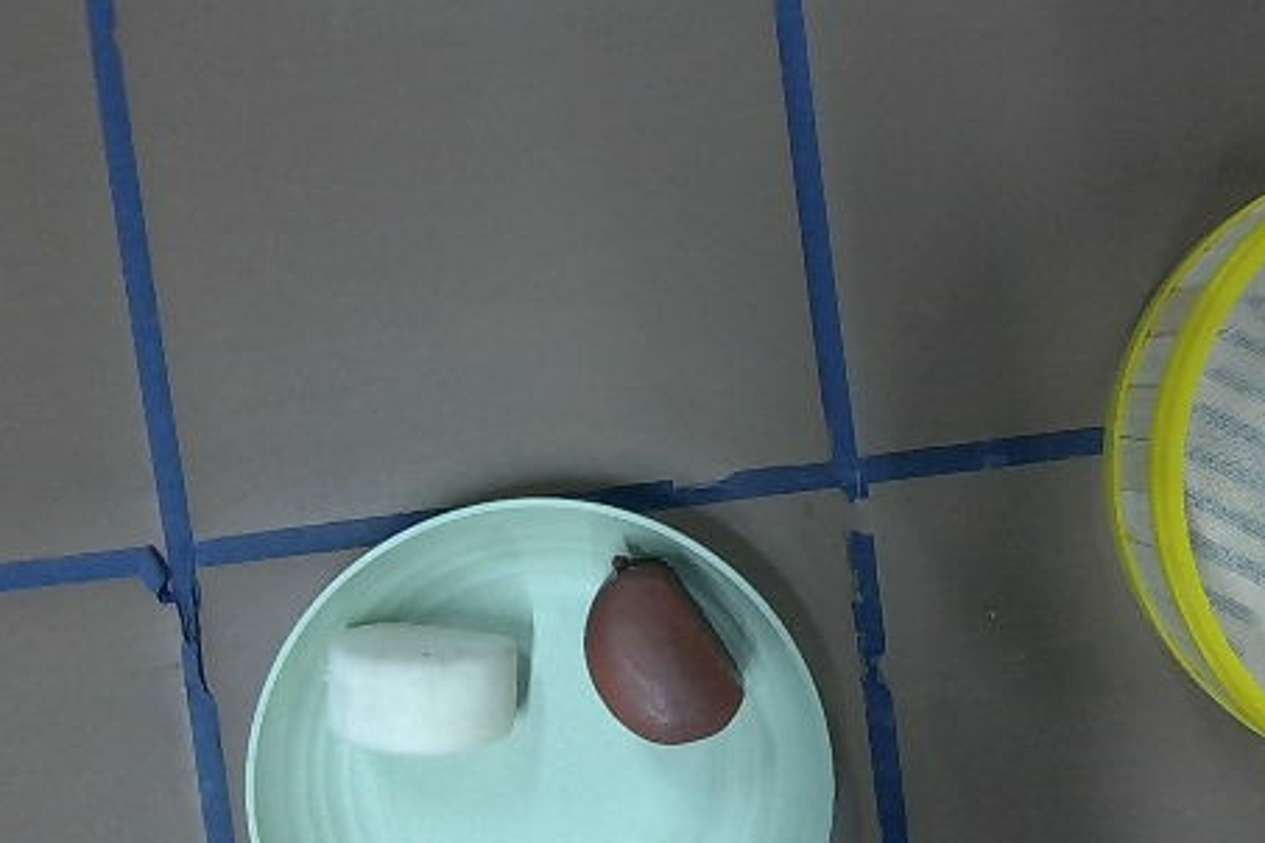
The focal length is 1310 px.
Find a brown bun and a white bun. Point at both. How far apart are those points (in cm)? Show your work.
Brown bun: pixel (660, 651), depth ≈ 43.7 cm
White bun: pixel (425, 688), depth ≈ 45.6 cm
Gap in the image plane ≈ 8.5 cm
Depth gap = 45.6 − 43.7 = 1.9 cm
Distance = √(gap in the image plane² + depth gap²) = √(8.5² + 1.9²) = 8.7 cm
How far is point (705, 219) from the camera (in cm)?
46.6
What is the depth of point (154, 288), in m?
0.467
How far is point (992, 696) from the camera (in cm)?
48.5
